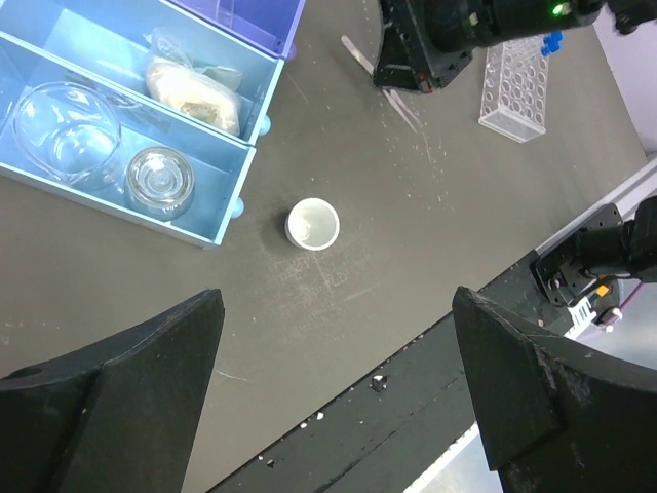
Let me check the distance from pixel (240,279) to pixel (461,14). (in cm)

26.6

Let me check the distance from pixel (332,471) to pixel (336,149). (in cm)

30.5

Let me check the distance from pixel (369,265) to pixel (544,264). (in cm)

24.7

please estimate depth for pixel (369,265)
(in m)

0.405

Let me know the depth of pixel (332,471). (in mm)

361

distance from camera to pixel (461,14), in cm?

27.8

